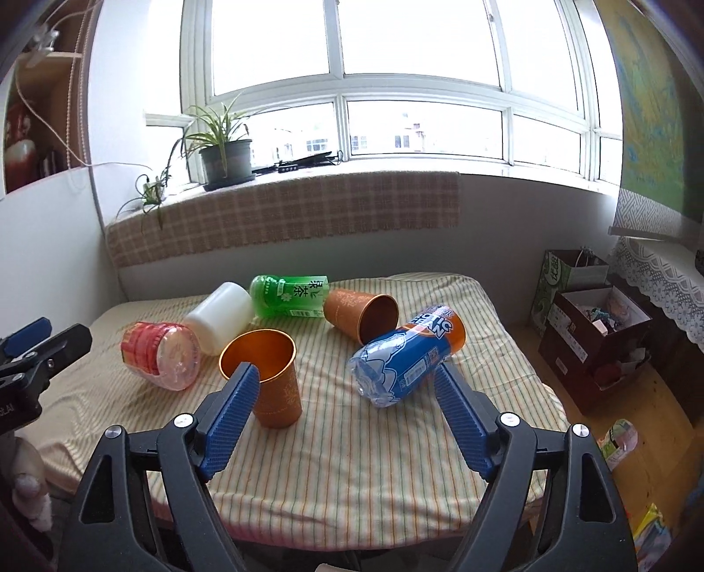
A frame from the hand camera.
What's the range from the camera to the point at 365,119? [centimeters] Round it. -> The distance from the camera to the point at 365,119 is 109 cm.
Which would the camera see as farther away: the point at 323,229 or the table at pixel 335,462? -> Between the point at 323,229 and the table at pixel 335,462, the object deeper in the scene is the point at 323,229.
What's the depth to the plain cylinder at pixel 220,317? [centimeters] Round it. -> The scene depth at the plain cylinder at pixel 220,317 is 33 cm.
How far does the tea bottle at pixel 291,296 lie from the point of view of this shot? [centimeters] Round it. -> Measured from the camera, the tea bottle at pixel 291,296 is 39 cm away.
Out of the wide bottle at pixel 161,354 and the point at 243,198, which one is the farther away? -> Depth comparison of the wide bottle at pixel 161,354 and the point at 243,198: the farther is the point at 243,198.
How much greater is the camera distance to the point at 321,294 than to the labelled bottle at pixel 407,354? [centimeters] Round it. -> The point at 321,294 is more remote from the camera than the labelled bottle at pixel 407,354 by 14 cm.
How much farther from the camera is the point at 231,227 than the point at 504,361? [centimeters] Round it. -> The front-to-back separation from the point at 504,361 back to the point at 231,227 is 26 cm.
